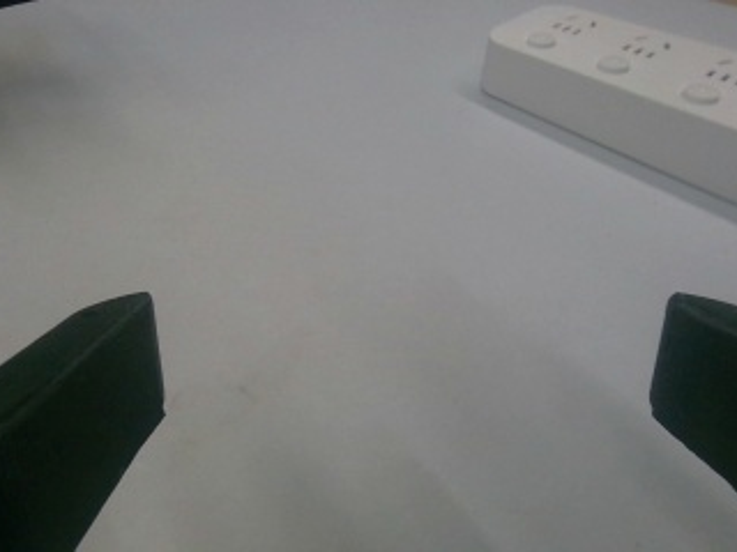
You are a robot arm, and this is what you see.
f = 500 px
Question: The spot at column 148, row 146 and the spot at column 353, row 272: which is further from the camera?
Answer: Farther: the spot at column 148, row 146

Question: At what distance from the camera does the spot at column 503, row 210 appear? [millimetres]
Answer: Looks like 225 mm.

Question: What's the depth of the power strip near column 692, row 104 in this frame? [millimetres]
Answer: It's roughly 218 mm from the lens.

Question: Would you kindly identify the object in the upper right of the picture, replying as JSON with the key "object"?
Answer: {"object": "power strip"}

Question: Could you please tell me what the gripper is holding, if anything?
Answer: Nothing at all

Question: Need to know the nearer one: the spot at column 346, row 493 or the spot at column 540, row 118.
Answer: The spot at column 346, row 493 is in front.

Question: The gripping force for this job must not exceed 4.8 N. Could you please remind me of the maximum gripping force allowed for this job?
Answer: The maximum gripping force allowed is 4.8 N.

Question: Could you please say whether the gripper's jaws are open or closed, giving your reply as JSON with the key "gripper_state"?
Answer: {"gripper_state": "open"}

